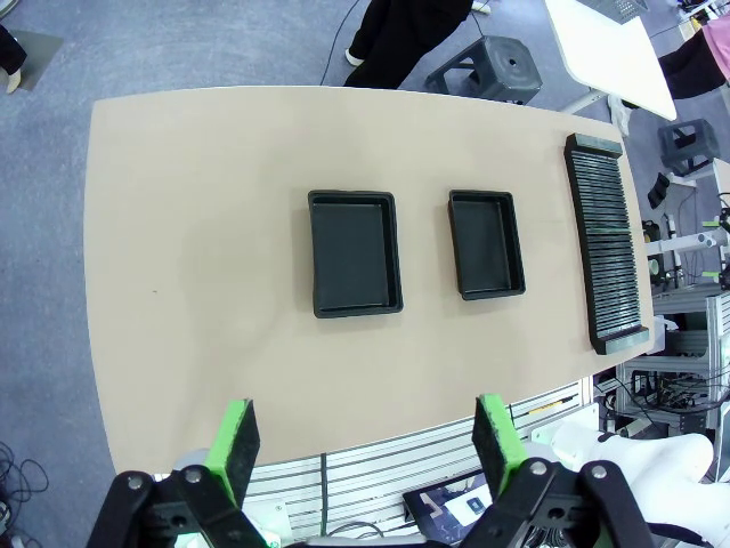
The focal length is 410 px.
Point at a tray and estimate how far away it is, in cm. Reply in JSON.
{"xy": [354, 223], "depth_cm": 64.7}
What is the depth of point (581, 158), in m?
0.81
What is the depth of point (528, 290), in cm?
74.8
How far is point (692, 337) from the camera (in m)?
1.49
